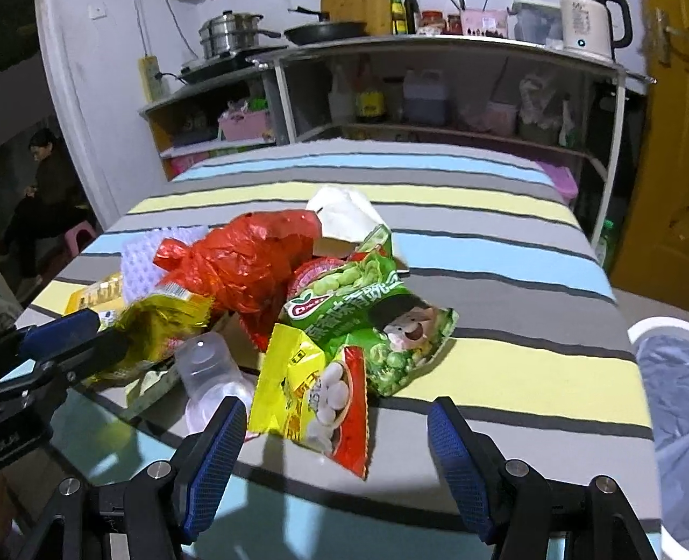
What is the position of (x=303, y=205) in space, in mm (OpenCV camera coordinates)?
(-41, -77, 333)

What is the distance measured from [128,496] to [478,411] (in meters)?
0.143

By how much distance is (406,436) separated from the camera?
0.436 feet

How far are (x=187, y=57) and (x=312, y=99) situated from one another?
805 mm

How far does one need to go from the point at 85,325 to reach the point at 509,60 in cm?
140.8

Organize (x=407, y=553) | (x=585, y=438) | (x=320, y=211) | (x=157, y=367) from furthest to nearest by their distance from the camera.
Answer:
1. (x=320, y=211)
2. (x=157, y=367)
3. (x=585, y=438)
4. (x=407, y=553)

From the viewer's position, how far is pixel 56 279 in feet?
1.026

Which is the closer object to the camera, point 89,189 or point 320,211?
point 320,211

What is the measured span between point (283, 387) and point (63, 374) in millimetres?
107

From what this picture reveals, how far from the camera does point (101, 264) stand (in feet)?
1.029

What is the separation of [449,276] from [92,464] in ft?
0.838

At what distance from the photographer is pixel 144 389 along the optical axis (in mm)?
141

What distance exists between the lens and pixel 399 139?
123.3 centimetres

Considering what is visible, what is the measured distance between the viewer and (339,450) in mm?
123

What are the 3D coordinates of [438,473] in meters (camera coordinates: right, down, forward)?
(0.040, 0.079, 0.116)

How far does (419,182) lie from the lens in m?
0.349

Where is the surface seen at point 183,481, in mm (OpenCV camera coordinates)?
(-40, 48, 63)

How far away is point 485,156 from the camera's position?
1.331 feet

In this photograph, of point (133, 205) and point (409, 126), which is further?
point (133, 205)

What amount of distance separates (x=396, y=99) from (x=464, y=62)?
32.3 cm

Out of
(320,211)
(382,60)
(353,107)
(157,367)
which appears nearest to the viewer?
(157,367)

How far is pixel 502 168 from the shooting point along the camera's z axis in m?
0.375
